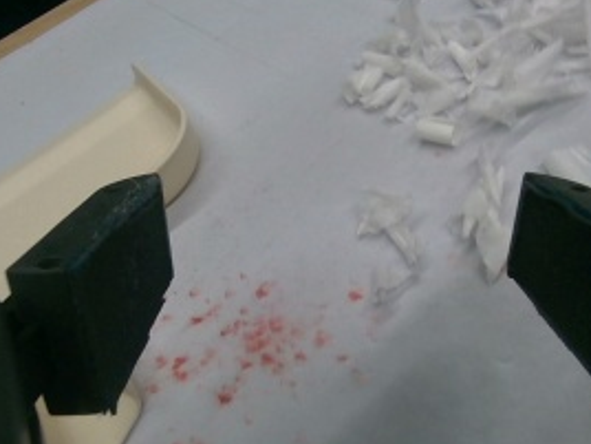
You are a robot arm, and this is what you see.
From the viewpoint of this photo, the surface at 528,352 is 127 mm away.
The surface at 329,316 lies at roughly 152 mm from the camera.
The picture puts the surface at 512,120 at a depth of 178 mm.
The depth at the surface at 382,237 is 165 mm.
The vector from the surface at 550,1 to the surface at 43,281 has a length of 239 mm.
